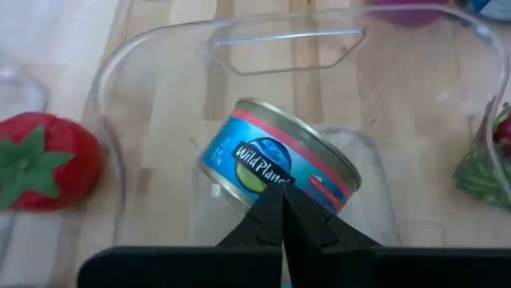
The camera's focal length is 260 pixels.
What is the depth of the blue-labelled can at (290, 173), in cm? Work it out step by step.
Actual size ≈ 6.9 cm
Endpoints: (221, 127), (341, 208)
Size in the image = √((341 − 221)² + (208 − 127)²) = 145 px
Distance from the camera = focal length × actual size ÷ size in the image = 260 × 6.9 ÷ 145 = 12.4 cm
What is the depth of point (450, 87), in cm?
22.0
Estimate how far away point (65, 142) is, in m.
0.155
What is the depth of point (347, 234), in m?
0.064
